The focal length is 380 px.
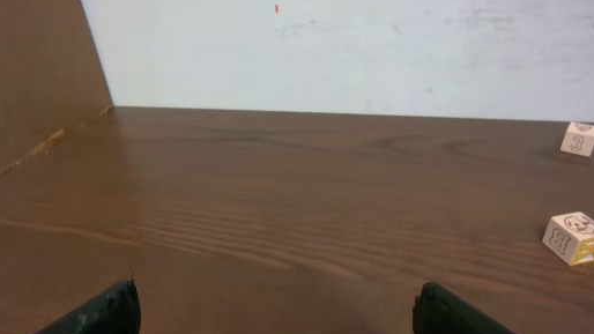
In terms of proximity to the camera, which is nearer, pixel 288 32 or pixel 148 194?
pixel 148 194

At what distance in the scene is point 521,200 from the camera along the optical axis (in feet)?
1.306

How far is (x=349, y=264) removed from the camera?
1.098ft

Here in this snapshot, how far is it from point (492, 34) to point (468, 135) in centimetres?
13.9

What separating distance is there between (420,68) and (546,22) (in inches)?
6.27

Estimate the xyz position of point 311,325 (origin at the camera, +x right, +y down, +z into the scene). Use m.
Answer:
(0.011, 0.119, 0.282)

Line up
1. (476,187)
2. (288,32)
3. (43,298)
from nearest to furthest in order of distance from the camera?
(43,298)
(476,187)
(288,32)

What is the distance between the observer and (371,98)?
60.1 centimetres

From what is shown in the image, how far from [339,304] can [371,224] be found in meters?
0.104

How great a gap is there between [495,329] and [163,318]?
11.02 inches

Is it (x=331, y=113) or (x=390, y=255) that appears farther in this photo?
(x=331, y=113)

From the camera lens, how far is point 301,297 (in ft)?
1.001

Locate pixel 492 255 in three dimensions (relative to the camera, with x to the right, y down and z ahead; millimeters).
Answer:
(171, 78, 335)

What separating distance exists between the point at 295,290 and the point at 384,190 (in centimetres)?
17.2

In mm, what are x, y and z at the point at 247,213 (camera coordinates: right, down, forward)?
(-54, 50, 406)

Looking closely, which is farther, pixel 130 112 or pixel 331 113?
pixel 130 112

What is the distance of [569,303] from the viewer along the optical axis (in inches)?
11.40

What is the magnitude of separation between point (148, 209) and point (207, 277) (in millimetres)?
140

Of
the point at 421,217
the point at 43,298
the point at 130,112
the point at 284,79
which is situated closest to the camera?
the point at 43,298

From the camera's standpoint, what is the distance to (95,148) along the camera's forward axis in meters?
0.570

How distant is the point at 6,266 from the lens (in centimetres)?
35.2

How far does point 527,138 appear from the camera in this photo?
1.679 feet

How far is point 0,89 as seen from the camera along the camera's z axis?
0.522 metres
